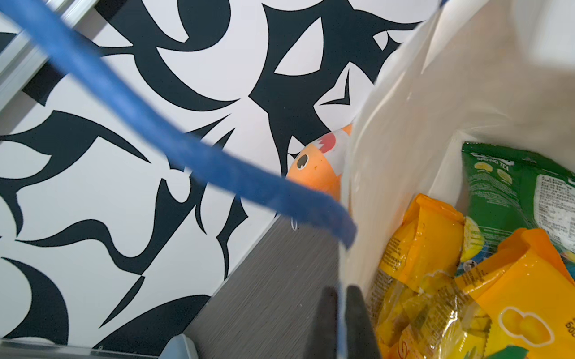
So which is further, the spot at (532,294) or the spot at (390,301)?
The spot at (390,301)

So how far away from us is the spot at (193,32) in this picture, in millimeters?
428 mm

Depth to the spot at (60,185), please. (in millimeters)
464 mm

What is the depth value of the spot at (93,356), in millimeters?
605 mm

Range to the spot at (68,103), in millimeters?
418 mm

